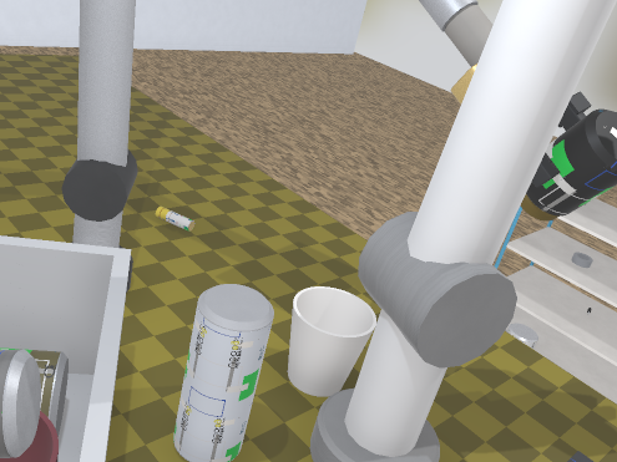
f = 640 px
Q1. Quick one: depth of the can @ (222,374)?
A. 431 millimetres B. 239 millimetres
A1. A

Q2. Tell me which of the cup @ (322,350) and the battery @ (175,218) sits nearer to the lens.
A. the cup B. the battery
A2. A

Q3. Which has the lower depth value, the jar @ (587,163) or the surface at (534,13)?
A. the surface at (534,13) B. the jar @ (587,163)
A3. A

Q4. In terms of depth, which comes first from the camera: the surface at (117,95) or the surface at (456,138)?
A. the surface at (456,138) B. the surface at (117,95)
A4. A

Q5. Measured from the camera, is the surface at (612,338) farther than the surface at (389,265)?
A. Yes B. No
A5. A

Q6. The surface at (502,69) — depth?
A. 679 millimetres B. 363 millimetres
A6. B

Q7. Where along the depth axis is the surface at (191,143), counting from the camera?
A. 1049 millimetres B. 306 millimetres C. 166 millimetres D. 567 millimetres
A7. A

